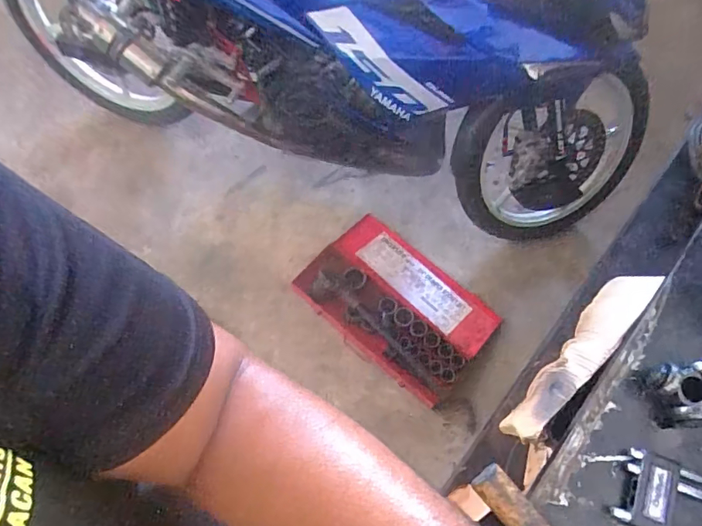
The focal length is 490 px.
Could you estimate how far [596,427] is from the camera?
46.6 cm

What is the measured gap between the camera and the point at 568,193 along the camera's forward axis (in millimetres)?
1461

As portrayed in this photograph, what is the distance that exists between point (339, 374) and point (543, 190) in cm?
81.7

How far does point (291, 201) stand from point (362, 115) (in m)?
0.520

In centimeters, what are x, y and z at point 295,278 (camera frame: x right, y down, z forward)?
(-14.4, 5.1, 139.7)

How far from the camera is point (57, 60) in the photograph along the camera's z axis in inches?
67.27

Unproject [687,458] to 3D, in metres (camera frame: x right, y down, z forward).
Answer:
(0.346, 0.200, 0.449)

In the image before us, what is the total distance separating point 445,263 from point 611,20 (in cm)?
75.1

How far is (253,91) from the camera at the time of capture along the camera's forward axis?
4.428ft

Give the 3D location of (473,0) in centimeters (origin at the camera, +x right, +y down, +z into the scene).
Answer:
(25.7, -52.5, 102.1)

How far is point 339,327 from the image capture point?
131.8 centimetres

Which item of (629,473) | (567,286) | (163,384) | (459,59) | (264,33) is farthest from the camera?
(567,286)

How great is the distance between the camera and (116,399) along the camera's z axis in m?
0.220

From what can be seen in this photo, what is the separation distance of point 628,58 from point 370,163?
0.725 m

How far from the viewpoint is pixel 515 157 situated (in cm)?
130.1

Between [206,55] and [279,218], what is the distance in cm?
55.4

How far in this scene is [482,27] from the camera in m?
1.087

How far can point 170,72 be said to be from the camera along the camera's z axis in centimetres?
133.8

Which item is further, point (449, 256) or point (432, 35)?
point (449, 256)

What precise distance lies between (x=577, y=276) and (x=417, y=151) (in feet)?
2.182

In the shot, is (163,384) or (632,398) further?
(632,398)

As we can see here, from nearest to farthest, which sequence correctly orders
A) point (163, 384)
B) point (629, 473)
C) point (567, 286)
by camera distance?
point (163, 384), point (629, 473), point (567, 286)

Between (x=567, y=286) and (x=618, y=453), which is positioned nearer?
(x=618, y=453)
